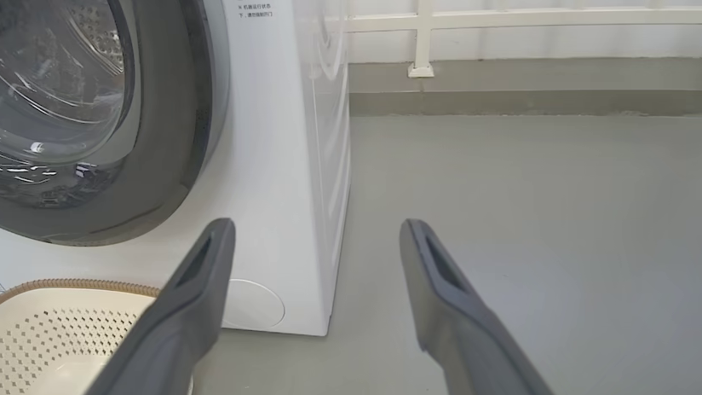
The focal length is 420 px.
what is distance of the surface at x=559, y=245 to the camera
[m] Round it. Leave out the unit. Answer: 0.75
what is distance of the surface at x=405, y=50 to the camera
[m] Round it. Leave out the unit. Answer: 1.17
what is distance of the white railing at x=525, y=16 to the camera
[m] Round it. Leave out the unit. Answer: 1.03
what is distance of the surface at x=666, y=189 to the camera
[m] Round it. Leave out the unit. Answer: 0.87
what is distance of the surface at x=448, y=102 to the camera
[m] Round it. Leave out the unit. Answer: 1.13
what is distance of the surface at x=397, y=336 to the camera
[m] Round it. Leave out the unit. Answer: 0.61
